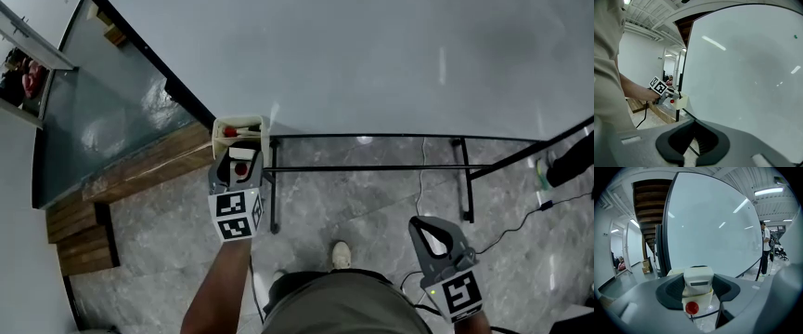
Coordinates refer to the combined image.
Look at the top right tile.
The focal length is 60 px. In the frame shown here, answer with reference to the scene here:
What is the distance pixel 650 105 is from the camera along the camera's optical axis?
4.592ft

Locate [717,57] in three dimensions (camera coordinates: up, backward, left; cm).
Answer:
(15.4, -33.5, -10.8)

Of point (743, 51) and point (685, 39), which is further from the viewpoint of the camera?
point (685, 39)

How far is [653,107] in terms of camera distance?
1.336 metres

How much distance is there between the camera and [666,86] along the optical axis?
0.300 meters

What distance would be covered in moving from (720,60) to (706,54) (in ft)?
0.377

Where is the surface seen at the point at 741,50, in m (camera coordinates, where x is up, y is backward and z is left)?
(0.166, -0.250, -0.209)

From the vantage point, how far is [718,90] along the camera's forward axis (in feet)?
1.059

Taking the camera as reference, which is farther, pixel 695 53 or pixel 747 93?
pixel 695 53

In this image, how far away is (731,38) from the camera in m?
0.274

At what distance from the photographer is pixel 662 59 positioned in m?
2.688

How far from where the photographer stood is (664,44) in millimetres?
2548

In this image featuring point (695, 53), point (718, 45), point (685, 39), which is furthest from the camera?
point (685, 39)

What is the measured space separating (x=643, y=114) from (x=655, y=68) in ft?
6.862

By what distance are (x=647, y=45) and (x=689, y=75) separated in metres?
2.875

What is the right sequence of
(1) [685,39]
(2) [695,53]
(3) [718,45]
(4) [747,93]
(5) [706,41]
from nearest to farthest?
(4) [747,93] → (3) [718,45] → (5) [706,41] → (2) [695,53] → (1) [685,39]

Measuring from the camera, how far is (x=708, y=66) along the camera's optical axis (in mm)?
369

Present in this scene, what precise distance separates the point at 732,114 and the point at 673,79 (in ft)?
11.547

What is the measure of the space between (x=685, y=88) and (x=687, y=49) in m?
0.354

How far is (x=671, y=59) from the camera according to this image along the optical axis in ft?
12.005

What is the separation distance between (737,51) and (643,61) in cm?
297.6

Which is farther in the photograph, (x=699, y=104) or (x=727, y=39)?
(x=699, y=104)

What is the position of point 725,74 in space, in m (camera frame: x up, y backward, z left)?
(0.049, -0.302, -0.140)
